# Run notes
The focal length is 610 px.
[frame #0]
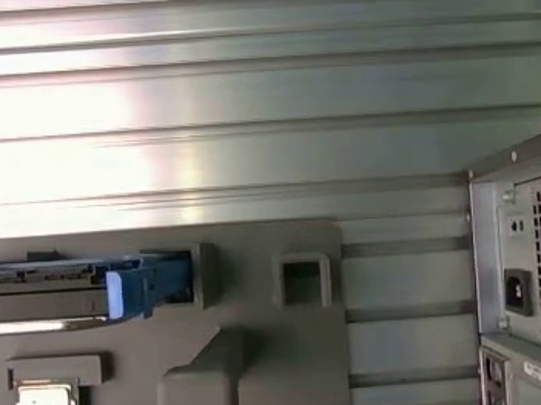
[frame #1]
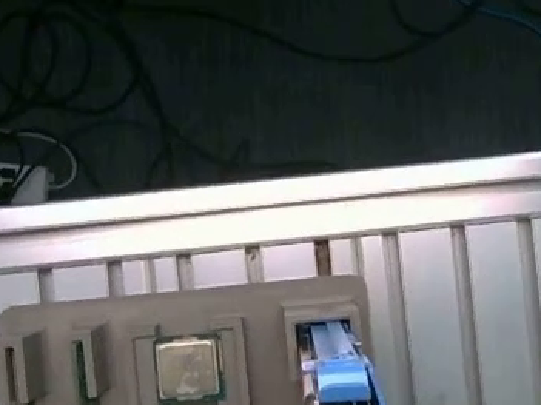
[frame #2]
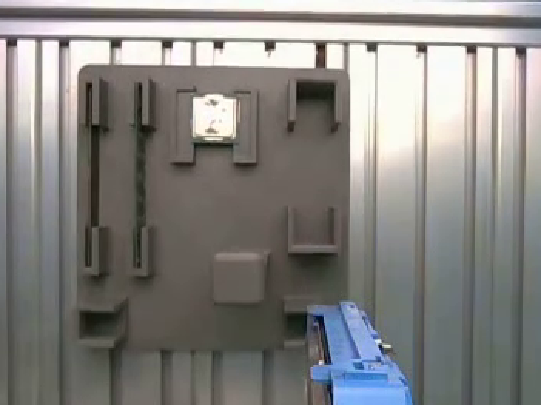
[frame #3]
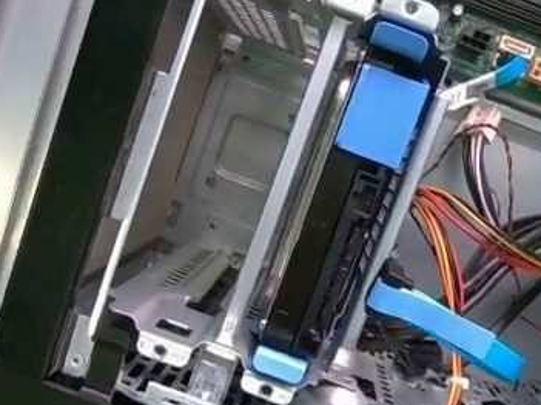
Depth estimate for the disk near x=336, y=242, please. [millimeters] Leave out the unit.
196

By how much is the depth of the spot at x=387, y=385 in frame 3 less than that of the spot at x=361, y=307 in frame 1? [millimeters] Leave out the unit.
73

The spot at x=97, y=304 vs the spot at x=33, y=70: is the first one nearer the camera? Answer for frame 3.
Yes.

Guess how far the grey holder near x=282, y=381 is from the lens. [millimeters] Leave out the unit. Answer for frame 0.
361

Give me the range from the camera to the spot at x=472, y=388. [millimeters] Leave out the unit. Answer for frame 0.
360

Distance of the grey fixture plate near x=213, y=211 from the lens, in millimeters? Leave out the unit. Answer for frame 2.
468

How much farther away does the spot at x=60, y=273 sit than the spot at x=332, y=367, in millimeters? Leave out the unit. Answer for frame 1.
156

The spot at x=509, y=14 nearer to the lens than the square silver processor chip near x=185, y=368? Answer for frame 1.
No.

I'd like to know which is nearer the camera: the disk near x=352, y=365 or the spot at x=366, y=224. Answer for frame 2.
disk near x=352, y=365

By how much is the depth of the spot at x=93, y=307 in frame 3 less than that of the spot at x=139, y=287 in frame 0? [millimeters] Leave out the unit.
29

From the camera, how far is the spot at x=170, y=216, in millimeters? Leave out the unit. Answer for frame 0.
376

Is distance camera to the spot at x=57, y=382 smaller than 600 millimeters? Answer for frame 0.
Yes.

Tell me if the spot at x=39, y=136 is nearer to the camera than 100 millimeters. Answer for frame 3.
No.

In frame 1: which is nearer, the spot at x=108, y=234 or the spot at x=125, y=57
spot at x=108, y=234

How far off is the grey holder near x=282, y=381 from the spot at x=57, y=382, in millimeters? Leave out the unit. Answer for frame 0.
129

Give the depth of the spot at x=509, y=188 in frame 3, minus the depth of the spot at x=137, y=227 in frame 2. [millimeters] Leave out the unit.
-114

